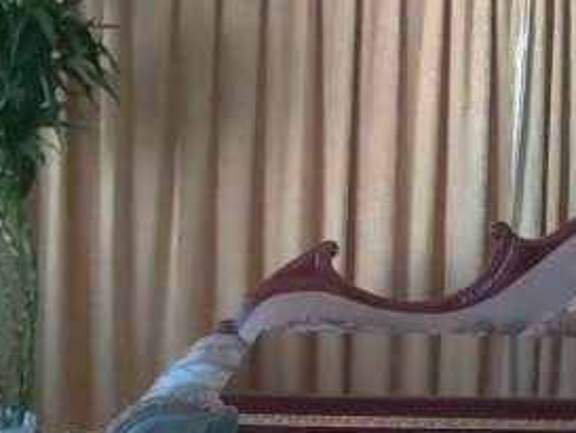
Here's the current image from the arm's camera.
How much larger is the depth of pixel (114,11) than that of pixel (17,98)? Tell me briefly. 73 centimeters, approximately.
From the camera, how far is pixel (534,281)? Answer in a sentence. It's about 262 centimeters away.
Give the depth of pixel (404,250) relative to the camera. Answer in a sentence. It's 320 centimeters away.
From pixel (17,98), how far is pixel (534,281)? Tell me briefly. About 166 centimeters, straight-line.
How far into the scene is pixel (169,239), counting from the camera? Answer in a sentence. Its depth is about 327 centimeters.
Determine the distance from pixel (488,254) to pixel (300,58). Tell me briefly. approx 104 centimeters
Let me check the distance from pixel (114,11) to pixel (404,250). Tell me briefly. About 142 centimeters apart.
